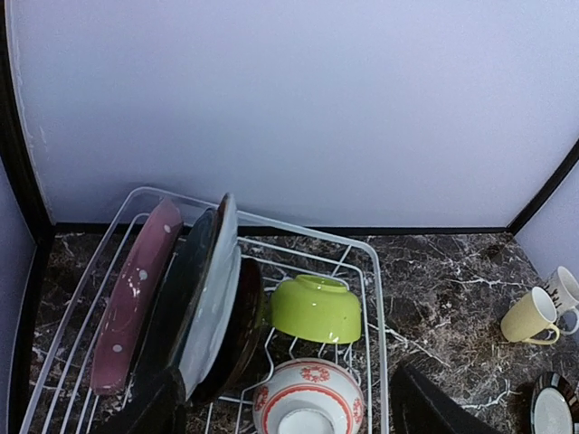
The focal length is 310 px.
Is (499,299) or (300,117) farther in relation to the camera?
(499,299)

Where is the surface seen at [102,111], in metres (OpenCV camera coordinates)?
(-0.215, -0.128, 0.316)

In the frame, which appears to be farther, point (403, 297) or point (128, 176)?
point (403, 297)

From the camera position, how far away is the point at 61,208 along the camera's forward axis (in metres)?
0.40

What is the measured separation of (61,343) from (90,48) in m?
0.34

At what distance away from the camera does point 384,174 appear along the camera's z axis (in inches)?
19.89

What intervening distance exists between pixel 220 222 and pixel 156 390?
0.447ft

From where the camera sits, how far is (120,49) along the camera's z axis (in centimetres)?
26.9

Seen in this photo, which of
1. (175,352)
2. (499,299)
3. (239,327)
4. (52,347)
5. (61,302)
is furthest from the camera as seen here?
(499,299)

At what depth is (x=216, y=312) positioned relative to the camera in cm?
18.4

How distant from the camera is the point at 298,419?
0.726 feet

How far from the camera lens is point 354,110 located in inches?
15.68

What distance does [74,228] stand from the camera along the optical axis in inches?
16.27

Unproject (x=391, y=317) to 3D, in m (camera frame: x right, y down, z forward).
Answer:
(0.172, 0.157, 0.451)

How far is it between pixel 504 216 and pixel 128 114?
945mm

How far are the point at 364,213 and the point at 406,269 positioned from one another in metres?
0.13

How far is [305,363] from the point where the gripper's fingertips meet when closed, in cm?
19.9

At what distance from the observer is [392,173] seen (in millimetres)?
507

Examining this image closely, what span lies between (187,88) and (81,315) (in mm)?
307

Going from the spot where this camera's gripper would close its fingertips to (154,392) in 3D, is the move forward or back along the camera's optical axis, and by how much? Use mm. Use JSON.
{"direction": "back", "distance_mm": 22}

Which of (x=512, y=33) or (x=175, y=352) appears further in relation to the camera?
(x=512, y=33)

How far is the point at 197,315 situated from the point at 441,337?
44.3 centimetres

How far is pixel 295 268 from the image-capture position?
0.47m

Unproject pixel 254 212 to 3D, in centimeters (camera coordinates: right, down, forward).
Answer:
(-4.4, -1.0, 50.3)

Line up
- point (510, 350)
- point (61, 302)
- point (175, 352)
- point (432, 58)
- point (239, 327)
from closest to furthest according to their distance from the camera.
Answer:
point (175, 352), point (239, 327), point (61, 302), point (432, 58), point (510, 350)

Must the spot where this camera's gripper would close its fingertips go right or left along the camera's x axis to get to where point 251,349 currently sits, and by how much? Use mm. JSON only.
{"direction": "left", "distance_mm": 27}

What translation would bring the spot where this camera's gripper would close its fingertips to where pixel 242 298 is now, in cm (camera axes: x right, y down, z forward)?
(-3.4, 1.1, 15.3)
